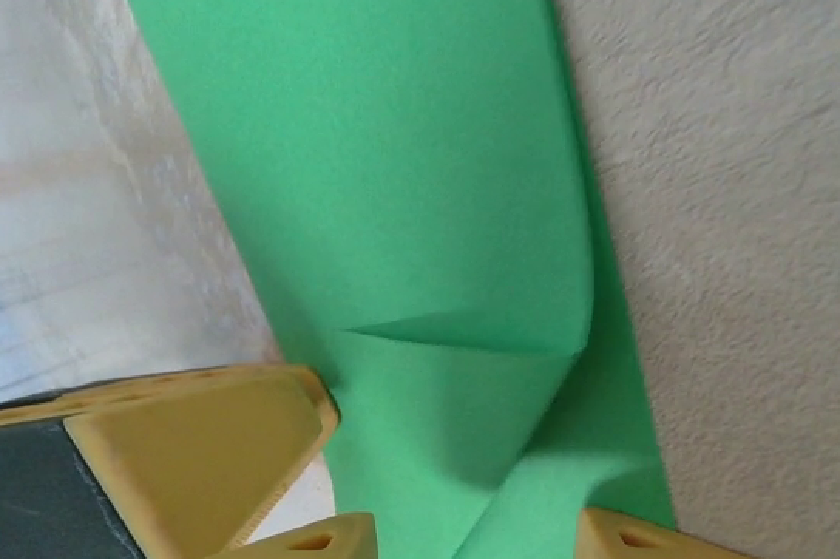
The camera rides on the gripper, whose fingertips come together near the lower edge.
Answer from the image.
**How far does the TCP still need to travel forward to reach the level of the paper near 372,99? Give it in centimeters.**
2.6 centimeters

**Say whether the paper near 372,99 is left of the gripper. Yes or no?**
yes

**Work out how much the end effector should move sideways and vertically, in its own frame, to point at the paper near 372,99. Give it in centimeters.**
1.6 centimeters to the left, 6.1 centimeters up

